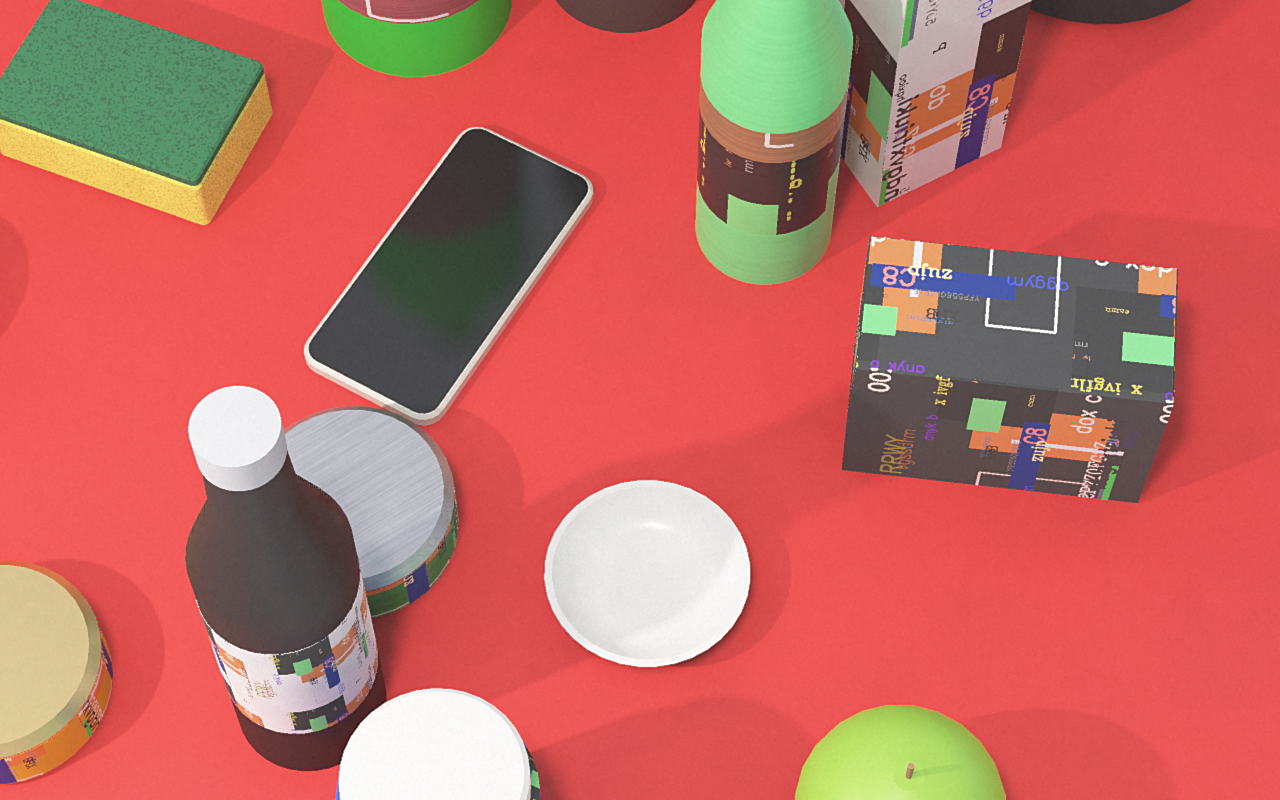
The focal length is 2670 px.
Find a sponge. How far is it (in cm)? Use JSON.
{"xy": [132, 108], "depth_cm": 116.2}
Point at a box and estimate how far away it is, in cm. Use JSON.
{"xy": [1011, 369], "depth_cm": 104.1}
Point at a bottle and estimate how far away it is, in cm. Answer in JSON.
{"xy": [279, 588], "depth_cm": 92.1}
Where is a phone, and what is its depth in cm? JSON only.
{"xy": [449, 275], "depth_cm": 115.5}
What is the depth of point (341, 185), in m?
1.188
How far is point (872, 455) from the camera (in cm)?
110.2
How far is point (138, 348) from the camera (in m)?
1.147
